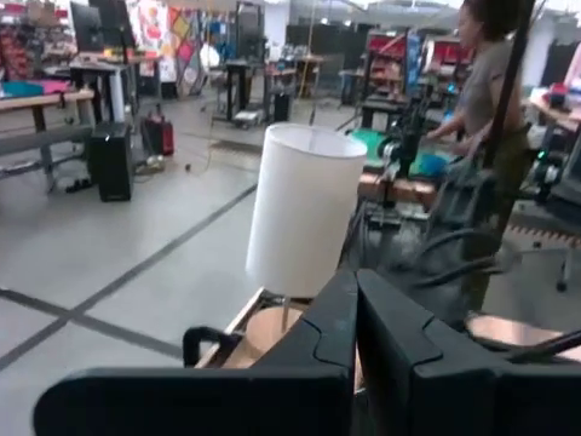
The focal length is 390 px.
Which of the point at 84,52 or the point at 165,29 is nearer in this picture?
the point at 84,52

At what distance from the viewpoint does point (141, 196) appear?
3.742m

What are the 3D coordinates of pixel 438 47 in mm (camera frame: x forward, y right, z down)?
(5146, 2006, -2299)

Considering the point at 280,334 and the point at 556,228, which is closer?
the point at 280,334

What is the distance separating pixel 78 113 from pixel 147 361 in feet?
9.462

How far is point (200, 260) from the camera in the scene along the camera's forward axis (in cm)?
275.5

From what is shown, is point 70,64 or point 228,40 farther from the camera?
point 228,40

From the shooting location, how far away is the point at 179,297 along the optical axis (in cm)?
236.0

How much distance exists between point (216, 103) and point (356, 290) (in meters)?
6.854

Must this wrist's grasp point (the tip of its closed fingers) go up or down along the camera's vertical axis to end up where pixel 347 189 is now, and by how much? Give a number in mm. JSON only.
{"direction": "up", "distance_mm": 61}

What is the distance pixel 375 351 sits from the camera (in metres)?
0.079

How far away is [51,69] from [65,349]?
2904 mm

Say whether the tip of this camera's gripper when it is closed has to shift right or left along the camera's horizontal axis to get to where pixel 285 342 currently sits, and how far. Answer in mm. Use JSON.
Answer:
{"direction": "left", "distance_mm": 19}

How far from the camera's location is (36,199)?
3517mm

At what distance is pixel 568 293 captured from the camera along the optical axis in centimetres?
251.5

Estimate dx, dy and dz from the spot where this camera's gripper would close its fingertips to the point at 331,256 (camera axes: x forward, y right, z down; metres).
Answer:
(0.522, 0.048, 0.042)

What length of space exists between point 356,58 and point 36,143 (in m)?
4.060

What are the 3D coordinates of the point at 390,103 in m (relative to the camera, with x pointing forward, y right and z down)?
(3.009, 0.782, -0.892)

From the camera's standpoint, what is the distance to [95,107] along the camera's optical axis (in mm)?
4007

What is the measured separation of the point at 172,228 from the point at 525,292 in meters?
2.640

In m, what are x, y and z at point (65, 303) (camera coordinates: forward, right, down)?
(2.266, -1.246, 0.477)

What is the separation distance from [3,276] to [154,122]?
2633 mm

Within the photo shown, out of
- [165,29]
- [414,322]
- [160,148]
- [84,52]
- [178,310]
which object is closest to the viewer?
[414,322]

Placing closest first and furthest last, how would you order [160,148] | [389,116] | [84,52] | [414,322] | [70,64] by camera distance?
[414,322]
[389,116]
[70,64]
[84,52]
[160,148]

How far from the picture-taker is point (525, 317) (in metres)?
2.256

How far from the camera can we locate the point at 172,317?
86.30 inches

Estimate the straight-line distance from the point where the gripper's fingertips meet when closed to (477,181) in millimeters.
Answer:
438
